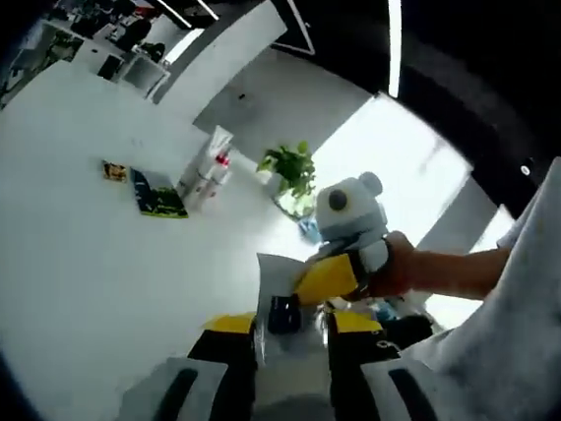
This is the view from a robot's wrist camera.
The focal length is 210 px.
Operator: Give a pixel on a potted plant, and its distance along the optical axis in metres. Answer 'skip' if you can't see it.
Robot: (290, 168), 1.20 m
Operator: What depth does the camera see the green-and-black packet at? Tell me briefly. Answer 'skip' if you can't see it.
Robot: Estimated at 0.38 m.
